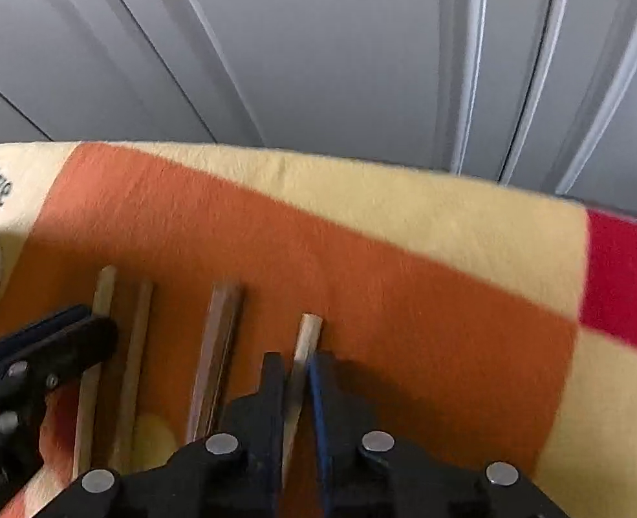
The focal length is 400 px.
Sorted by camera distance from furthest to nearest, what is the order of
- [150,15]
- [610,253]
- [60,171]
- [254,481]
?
[150,15] > [60,171] > [610,253] > [254,481]

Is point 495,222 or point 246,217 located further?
point 246,217

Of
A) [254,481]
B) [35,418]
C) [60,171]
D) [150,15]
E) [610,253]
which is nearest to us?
[254,481]

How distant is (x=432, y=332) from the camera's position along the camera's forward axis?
0.412 ft

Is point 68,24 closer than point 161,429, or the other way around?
point 161,429

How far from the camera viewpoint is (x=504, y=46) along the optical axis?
1.025 ft

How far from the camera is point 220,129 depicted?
581 millimetres

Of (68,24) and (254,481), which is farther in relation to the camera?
(68,24)

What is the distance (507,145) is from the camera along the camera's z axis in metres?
0.448

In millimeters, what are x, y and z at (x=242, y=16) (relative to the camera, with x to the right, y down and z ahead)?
(-75, -255, 357)

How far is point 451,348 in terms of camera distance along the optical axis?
122 mm

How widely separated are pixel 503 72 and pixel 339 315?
1.143 feet

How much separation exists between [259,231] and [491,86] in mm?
347

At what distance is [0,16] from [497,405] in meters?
0.689

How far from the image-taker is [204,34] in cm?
39.1

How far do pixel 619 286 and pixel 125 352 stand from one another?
192 mm

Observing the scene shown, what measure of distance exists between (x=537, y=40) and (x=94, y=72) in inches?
22.61

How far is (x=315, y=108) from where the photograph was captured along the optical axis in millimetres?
485

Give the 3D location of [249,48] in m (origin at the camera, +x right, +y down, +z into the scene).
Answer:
(-0.074, -0.239, 0.402)

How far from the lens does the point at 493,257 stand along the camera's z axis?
130 millimetres

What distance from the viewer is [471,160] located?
1.635ft

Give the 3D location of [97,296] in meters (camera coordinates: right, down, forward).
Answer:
(-0.093, 0.016, 0.151)

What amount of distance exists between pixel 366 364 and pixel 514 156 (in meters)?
0.442
